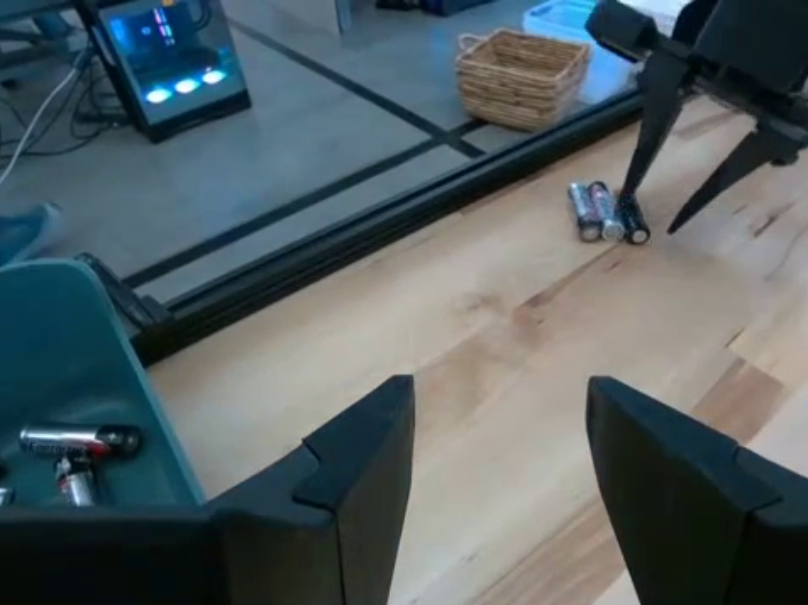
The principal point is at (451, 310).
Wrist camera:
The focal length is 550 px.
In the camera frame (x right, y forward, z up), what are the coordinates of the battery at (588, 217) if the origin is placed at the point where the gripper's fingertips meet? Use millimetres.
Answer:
(77, 240, 78)
